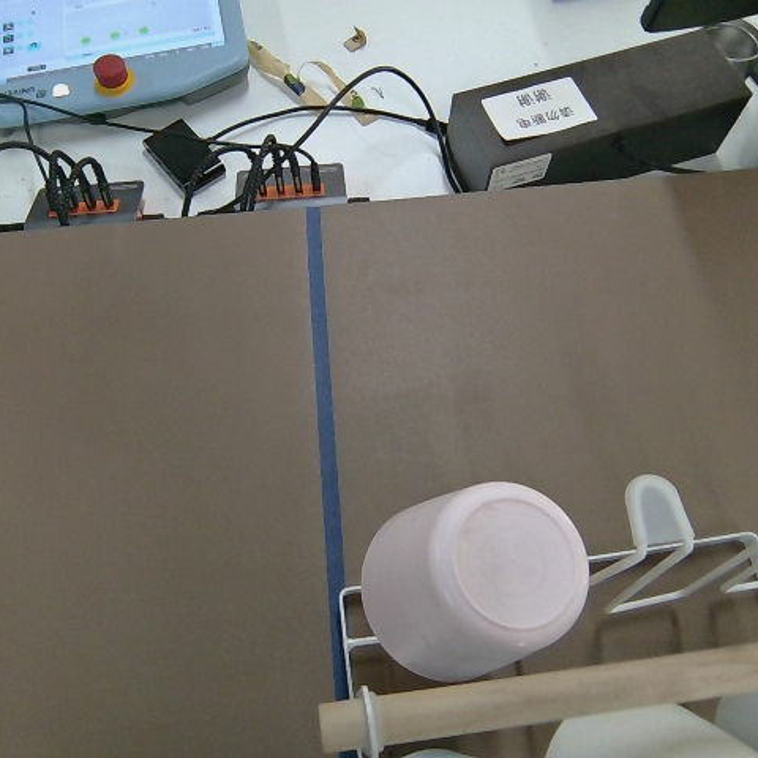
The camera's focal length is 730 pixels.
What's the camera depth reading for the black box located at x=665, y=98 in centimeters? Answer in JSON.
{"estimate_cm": 58.4}
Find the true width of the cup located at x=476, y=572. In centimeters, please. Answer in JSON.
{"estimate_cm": 6.1}
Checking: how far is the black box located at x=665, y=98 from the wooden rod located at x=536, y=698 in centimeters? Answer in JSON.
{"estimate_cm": 53.2}
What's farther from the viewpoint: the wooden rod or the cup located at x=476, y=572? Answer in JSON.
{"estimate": "cup"}
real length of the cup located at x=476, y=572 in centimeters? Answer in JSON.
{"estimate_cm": 8.6}
